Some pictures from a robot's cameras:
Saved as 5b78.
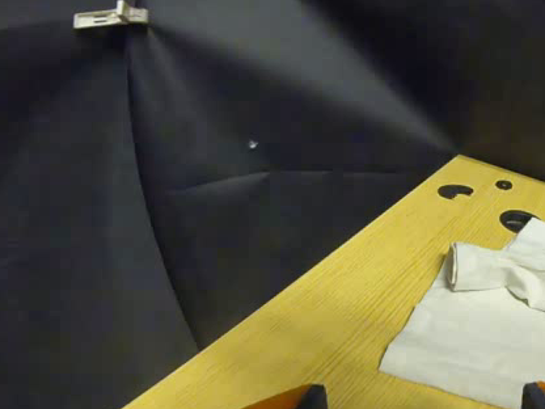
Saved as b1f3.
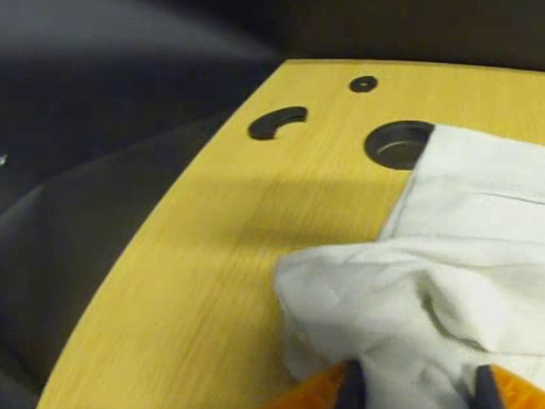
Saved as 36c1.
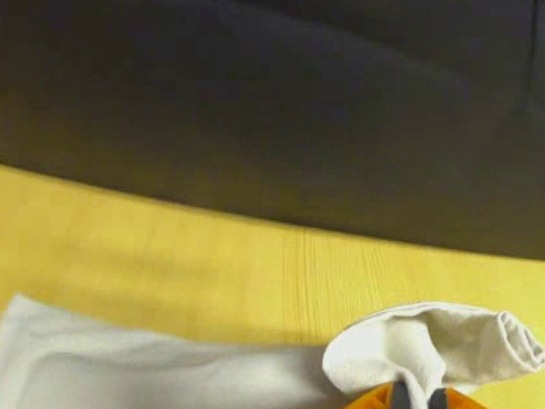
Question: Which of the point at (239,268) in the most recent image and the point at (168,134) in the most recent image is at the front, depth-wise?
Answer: The point at (168,134) in the most recent image.

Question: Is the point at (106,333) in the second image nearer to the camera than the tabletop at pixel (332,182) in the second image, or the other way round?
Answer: The point at (106,333) in the second image.

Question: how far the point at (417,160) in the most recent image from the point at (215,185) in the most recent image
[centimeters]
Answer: 14.7 cm.

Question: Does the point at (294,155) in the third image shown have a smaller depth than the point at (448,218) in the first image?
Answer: Yes.

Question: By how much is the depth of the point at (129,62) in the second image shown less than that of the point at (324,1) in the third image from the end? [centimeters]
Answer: 14.9 cm.

